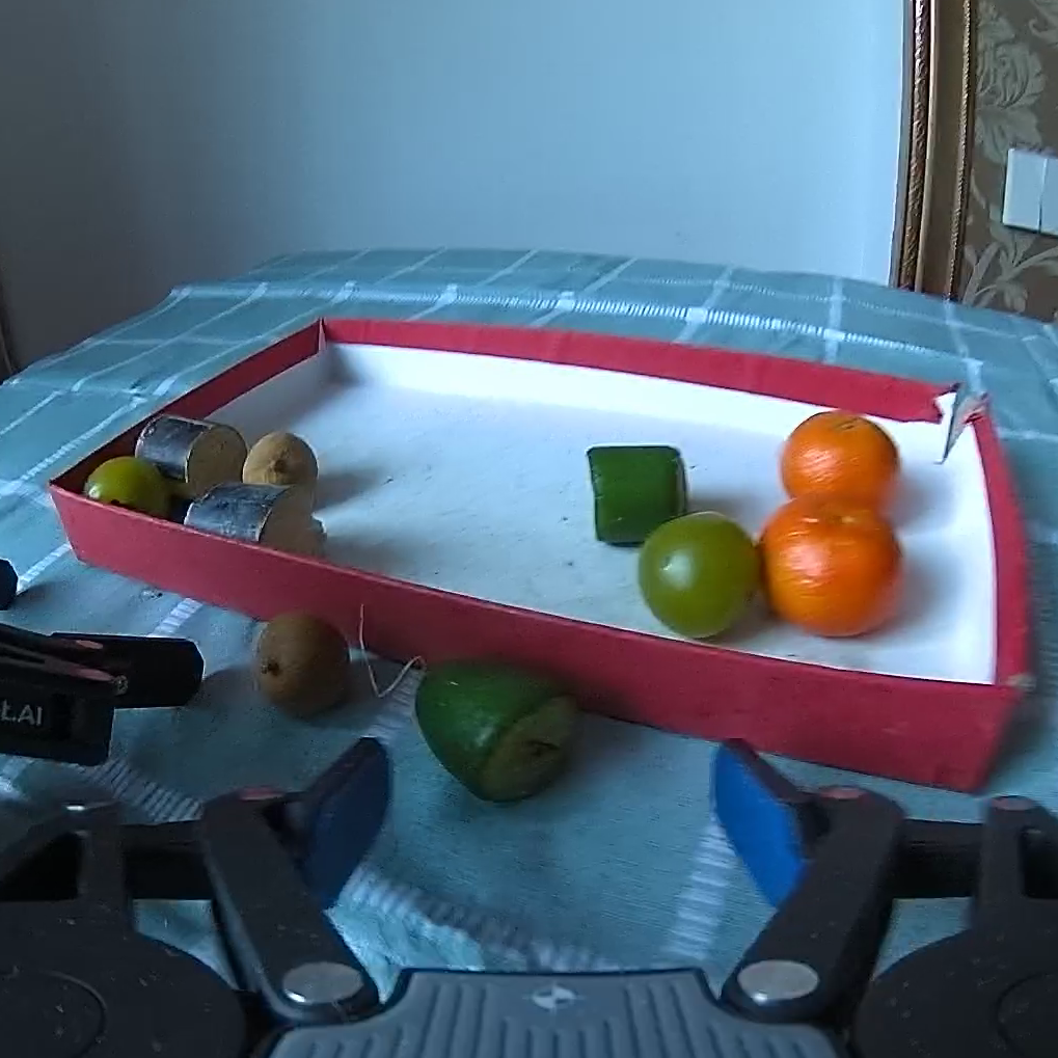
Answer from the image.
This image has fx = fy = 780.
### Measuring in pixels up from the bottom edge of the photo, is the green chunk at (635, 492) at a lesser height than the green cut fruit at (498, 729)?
no

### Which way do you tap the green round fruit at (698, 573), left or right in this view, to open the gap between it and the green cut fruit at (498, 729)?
right

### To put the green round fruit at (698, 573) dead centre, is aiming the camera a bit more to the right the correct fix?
yes

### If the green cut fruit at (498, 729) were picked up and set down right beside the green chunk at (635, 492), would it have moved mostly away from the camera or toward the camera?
away from the camera

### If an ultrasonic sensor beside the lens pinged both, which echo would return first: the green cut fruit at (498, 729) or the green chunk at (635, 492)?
the green cut fruit

